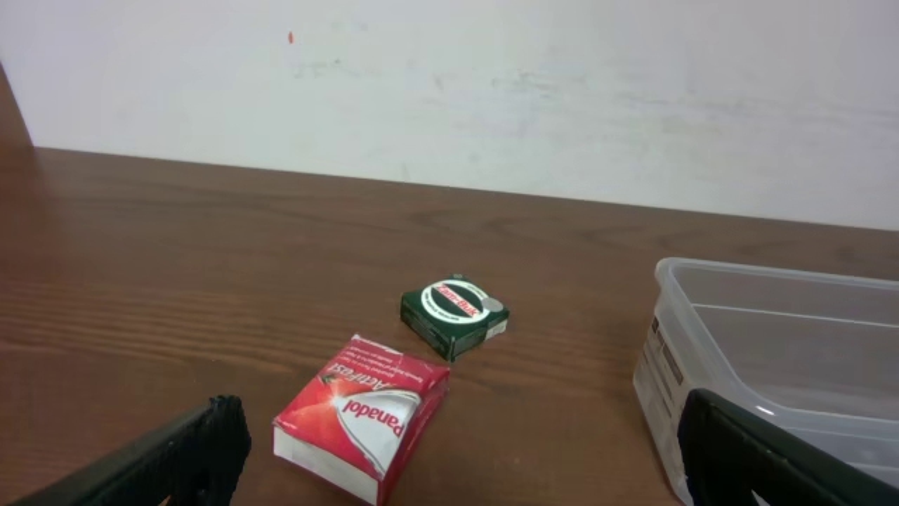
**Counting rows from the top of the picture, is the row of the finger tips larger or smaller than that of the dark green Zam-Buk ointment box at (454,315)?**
The row number is larger for the finger tips.

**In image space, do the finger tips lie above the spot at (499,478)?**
Yes.

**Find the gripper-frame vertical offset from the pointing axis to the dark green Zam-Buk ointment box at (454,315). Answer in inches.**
The gripper should go 4.8 in down.

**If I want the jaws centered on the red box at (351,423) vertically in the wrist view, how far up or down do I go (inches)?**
4.6 in down in the wrist view.

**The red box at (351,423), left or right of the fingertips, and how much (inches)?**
My estimate is 2.1 in to the left.

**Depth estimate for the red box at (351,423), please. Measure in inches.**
Depth: 9.7 in.

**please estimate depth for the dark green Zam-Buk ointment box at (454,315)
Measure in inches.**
13.7 in or so.

